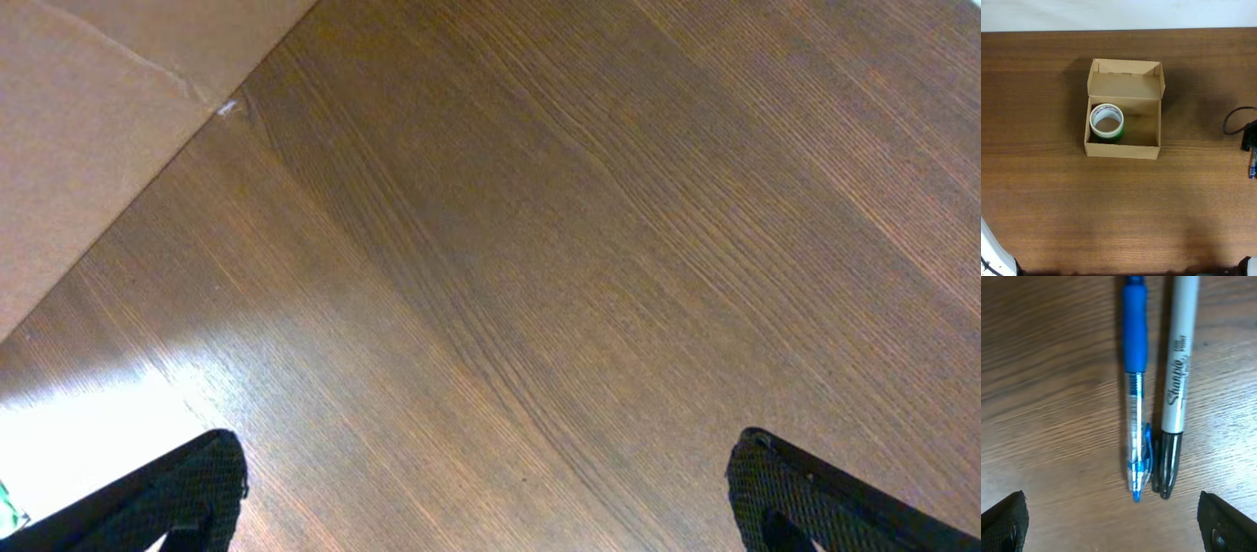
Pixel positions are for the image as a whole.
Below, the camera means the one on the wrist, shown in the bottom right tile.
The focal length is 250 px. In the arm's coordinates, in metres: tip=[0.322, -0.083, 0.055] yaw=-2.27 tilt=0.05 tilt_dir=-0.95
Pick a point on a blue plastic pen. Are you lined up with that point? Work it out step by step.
Blue plastic pen: pixel (1134, 383)
Spot straight below the gripper: (1113, 430)
Error right in the picture ≈ 0.012 m
Error up in the picture ≈ 0.032 m
Picture right, in the arm's axes = (cos(yaw), sin(yaw)) = (cos(-2.27), sin(-2.27)) = (-0.644, -0.765)
Picture up, in the arm's axes = (-sin(yaw), cos(yaw)) = (0.765, -0.644)
Move = error right · picture right + error up · picture up = 0.012 · (-0.644, -0.765) + 0.032 · (0.765, -0.644) = (0.017, -0.030) m
Goal = tip + move = (0.322, -0.083) + (0.017, -0.030) = (0.339, -0.113) m
Length of the move = √(0.017² + (-0.030)²) = 0.034 m
Lined up (within 0.02 m)? 0.034 ≥ 0.02, so no
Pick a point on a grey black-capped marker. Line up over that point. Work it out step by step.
Grey black-capped marker: pixel (1175, 367)
Spot straight below the gripper: (1113, 430)
Error right in the picture ≈ 0.033 m
Error up in the picture ≈ 0.042 m
Picture right, in the arm's axes = (cos(yaw), sin(yaw)) = (cos(-2.27), sin(-2.27)) = (-0.644, -0.765)
Picture up, in the arm's axes = (-sin(yaw), cos(yaw)) = (0.765, -0.644)
Move = error right · picture right + error up · picture up = 0.033 · (-0.644, -0.765) + 0.042 · (0.765, -0.644) = (0.011, -0.052) m
Goal = tip + move = (0.322, -0.083) + (0.011, -0.052) = (0.333, -0.135) m
Length of the move = √(0.011² + (-0.052)²) = 0.053 m
Already lined up (within 0.02 m)? 0.053 ≥ 0.02, so no
